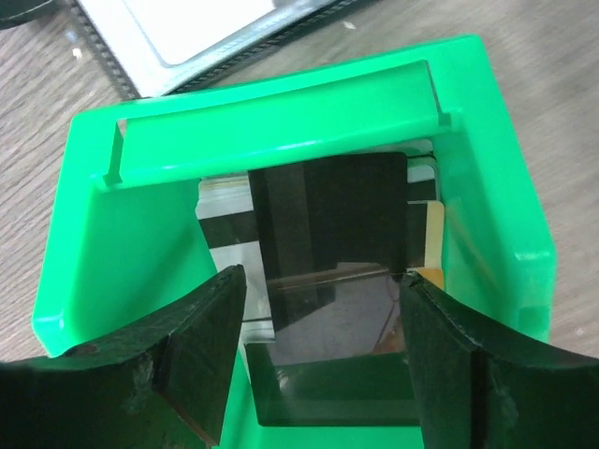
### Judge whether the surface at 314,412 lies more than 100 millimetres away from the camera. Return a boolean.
True

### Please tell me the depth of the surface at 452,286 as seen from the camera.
Around 140 millimetres

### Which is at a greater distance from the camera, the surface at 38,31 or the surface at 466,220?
The surface at 38,31

